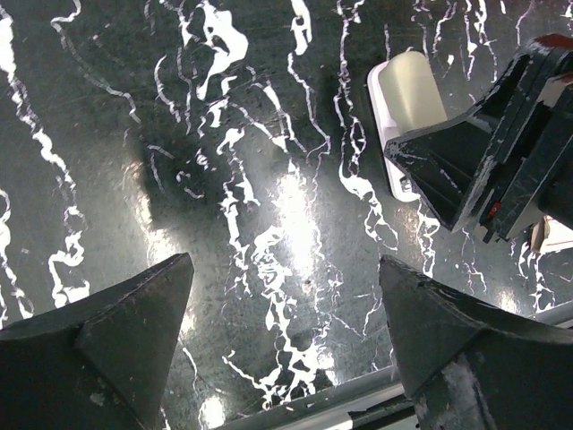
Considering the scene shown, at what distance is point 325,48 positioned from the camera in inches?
9.57

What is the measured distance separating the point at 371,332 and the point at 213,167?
0.197m

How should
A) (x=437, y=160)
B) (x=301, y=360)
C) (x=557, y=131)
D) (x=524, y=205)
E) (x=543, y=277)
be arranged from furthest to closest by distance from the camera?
(x=543, y=277) > (x=301, y=360) > (x=437, y=160) > (x=524, y=205) > (x=557, y=131)

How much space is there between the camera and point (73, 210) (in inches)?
8.82

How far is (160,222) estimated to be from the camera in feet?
0.788

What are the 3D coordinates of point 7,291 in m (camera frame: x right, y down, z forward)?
(-0.182, 0.048, 0.224)

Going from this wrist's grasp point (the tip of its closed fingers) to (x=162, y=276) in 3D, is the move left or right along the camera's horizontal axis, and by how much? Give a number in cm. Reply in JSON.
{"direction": "left", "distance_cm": 4.1}

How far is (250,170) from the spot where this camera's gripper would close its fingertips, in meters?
0.115

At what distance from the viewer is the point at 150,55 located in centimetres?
21.6

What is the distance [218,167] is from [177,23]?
0.093 metres

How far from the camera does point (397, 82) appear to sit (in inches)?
8.77

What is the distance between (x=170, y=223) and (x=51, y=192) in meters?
0.075

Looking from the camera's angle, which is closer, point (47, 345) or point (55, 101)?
point (47, 345)

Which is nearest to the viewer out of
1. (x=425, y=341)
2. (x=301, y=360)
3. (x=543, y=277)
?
(x=425, y=341)

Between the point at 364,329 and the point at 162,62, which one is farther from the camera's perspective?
the point at 364,329

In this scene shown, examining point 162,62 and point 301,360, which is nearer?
point 162,62

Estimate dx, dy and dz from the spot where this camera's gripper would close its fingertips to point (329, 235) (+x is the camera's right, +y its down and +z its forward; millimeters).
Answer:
(34, -6, 127)

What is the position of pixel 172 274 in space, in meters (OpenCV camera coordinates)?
(-0.042, 0.021, 0.127)

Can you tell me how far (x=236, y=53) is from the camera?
22.9 cm

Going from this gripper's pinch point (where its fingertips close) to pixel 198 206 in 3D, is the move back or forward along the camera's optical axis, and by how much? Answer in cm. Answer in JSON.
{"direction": "forward", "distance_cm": 9.5}

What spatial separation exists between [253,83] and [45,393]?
0.214 m

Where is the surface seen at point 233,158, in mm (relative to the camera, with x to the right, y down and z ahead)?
(-38, -42, 243)

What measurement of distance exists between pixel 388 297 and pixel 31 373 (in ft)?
0.377

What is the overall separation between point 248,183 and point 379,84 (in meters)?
0.115

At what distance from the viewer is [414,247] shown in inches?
11.82

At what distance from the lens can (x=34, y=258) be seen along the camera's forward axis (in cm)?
22.4

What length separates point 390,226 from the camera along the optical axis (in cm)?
28.9
